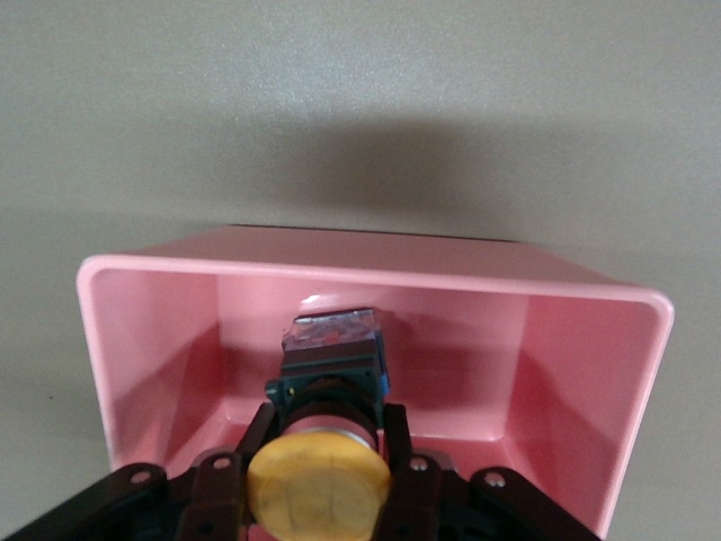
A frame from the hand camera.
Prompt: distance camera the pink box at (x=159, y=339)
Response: 0.137 m.

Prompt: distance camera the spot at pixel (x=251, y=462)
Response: 0.112 m.

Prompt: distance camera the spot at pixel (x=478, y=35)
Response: 0.152 m.

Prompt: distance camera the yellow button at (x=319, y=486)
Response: 0.108 m.

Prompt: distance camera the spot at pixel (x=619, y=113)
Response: 0.158 m.

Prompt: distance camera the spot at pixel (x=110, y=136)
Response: 0.167 m.

